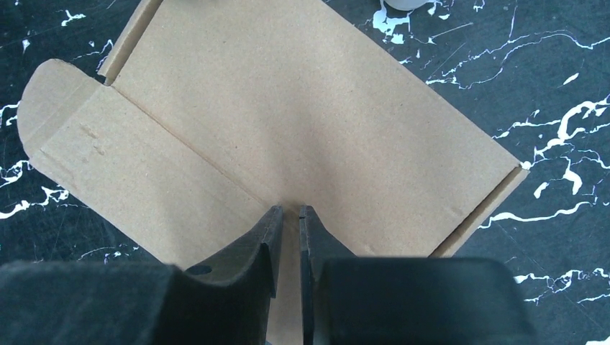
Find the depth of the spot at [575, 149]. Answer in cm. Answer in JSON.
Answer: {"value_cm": 19.1}
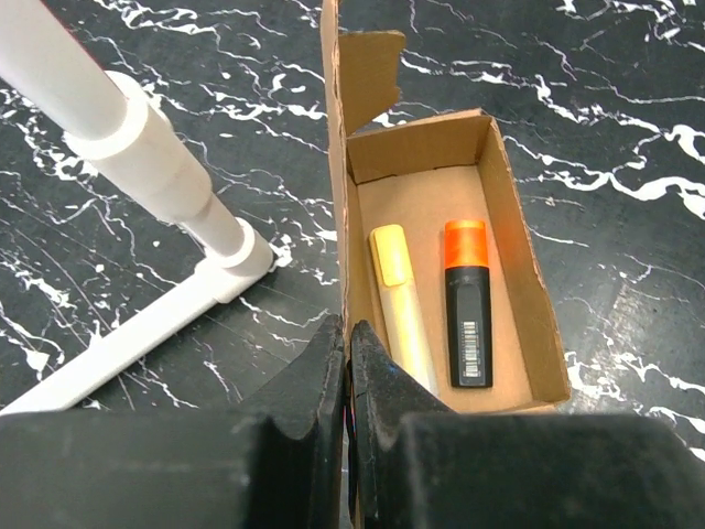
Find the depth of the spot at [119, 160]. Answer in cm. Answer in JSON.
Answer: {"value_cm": 18.1}
